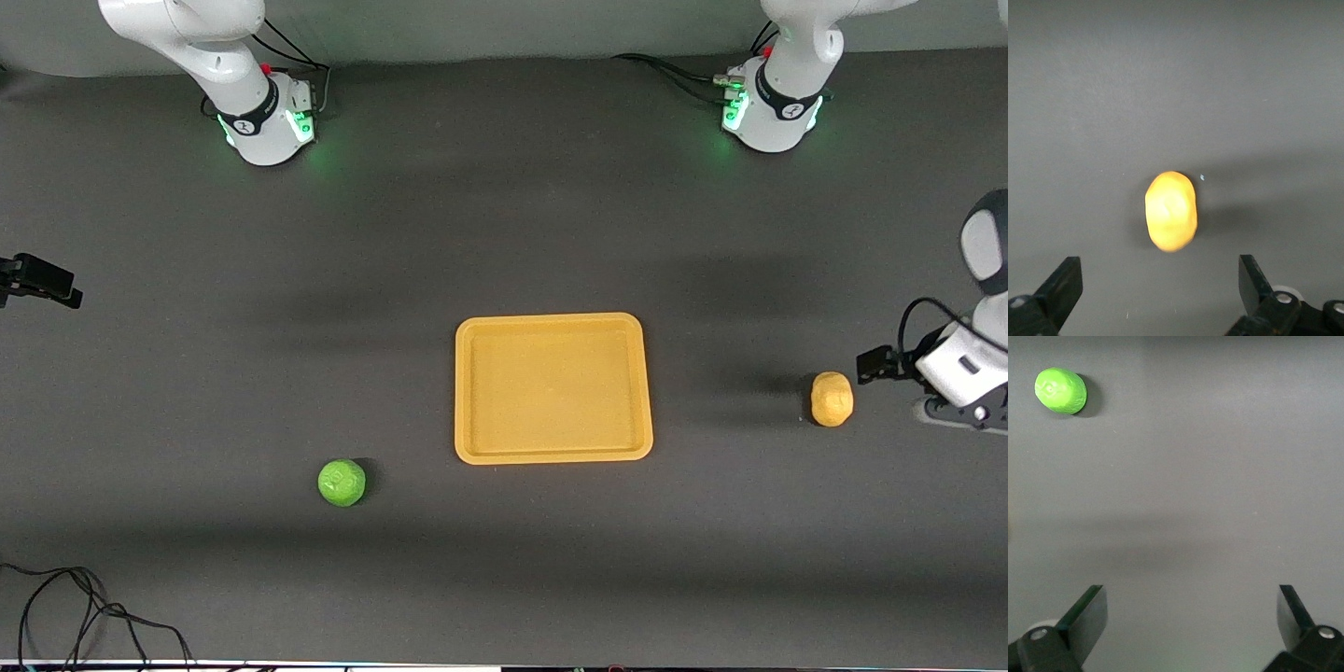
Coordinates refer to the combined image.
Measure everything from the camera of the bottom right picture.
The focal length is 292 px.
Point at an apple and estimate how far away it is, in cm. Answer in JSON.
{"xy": [1061, 390], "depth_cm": 47.3}
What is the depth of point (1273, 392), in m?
0.521
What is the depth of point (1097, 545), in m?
0.590
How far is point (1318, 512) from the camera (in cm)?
56.8
